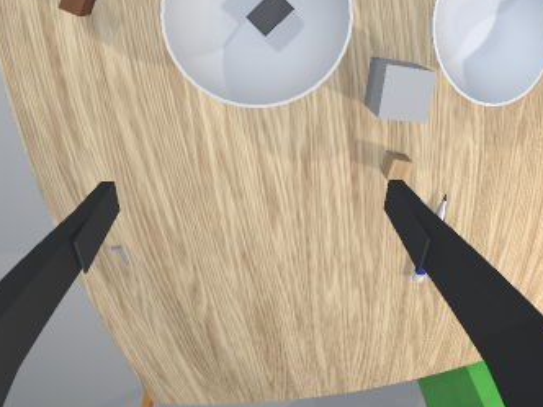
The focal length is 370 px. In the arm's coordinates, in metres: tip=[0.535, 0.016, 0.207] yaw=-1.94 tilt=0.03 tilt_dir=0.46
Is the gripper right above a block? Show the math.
Block: pixel (269, 12)
Going straight down, the gripper lands at: (257, 64)
Gap right in the image ≈ 0.010 m
Gap up in the image ≈ 0.053 m
Image right, in the arm's axes = (cos(yaw), sin(yaw)) = (cos(-1.94), sin(-1.94)) = (-0.361, -0.933)
Image up, in the arm's axes = (-sin(yaw), cos(yaw)) = (0.933, -0.361)
Move = gap right × image right + gap up × image up = 0.010 × (-0.361, -0.933) + 0.053 × (0.933, -0.361) = (0.046, -0.028) m
New position = tip + move = (0.535, 0.016) + (0.046, -0.028) = (0.581, -0.012) m
Length of the move = √(0.046² + (-0.028)²) = 0.054 m
Lined up (within 0.02 m)? 0.054 ≥ 0.02, so no
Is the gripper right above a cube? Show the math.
Cube: pixel (396, 165)
Going straight down, the gripper lands at: (257, 64)
Gap right in the image ≈ 0.152 m
Gap up in the image ≈ -0.103 m
Image right, in the arm's axes = (cos(yaw), sin(yaw)) = (cos(-1.94), sin(-1.94)) = (-0.361, -0.933)
Image up, in the arm's axes = (-sin(yaw), cos(yaw)) = (0.933, -0.361)
Move = gap right × image right + gap up × image up = 0.152 × (-0.361, -0.933) + (-0.103) × (0.933, -0.361) = (-0.151, -0.105) m
New position = tip + move = (0.535, 0.016) + (-0.151, -0.105) = (0.384, -0.089) m
Length of the move = √((-0.151)² + (-0.105)²) = 0.184 m
Lined up (within 0.02 m)? 0.184 ≥ 0.02, so no
